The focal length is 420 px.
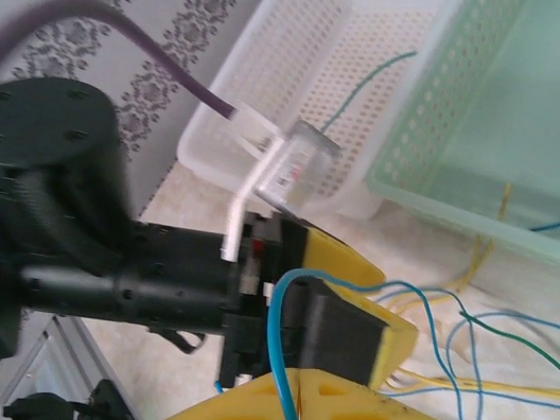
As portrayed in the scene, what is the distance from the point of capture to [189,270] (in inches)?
8.27

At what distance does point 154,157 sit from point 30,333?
0.359 m

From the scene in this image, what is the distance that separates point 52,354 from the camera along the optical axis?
666mm

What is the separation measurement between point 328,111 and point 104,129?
0.393 m

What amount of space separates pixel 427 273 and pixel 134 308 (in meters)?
0.259

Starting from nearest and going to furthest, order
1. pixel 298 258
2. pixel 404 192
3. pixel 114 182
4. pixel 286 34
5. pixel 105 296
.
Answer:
pixel 114 182, pixel 105 296, pixel 298 258, pixel 404 192, pixel 286 34

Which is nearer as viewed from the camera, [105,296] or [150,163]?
[105,296]

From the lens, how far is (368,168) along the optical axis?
33.6 cm

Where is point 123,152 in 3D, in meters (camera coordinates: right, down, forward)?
(-0.065, -0.024, 0.177)

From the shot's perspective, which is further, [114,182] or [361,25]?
[361,25]

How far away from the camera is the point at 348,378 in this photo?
0.183 meters

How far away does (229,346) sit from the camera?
190mm

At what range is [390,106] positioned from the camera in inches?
13.34

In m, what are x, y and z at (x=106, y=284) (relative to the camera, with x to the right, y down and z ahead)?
(-0.084, 0.037, 0.205)

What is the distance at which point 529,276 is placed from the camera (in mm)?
316

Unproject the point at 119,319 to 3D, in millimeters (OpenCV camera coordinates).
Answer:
(-83, 57, 216)

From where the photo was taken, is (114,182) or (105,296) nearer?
(114,182)

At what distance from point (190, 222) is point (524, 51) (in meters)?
0.452

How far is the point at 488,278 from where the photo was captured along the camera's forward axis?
0.334m

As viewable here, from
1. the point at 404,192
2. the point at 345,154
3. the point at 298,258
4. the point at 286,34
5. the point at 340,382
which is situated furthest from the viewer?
the point at 286,34

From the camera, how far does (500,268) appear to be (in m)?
0.332

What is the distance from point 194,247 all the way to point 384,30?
0.434 metres

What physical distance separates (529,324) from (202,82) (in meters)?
0.632
